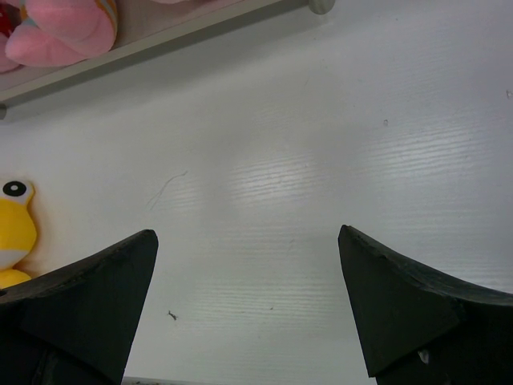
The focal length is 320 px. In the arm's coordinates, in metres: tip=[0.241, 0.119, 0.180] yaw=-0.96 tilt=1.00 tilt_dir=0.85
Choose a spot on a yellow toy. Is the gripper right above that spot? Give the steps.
Yellow toy: pixel (18, 233)
Where the gripper would land: (312, 228)
Offset right in the image ≈ -0.352 m
Offset up in the image ≈ -0.002 m
Image right, in the arm's axes = (cos(yaw), sin(yaw)) = (cos(-0.96), sin(-0.96)) = (0.574, -0.819)
Image up, in the arm's axes = (-sin(yaw), cos(yaw)) = (0.819, 0.574)
Move = offset right × image right + offset up × image up = -0.352 × (0.574, -0.819) + (-0.002) × (0.819, 0.574) = (-0.204, 0.287) m
Goal = tip + move = (0.241, 0.119) + (-0.204, 0.287) = (0.037, 0.406) m
Distance to move = √((-0.204)² + 0.287²) = 0.352 m
Lined up (within 0.02 m)? 0.352 ≥ 0.02, so no
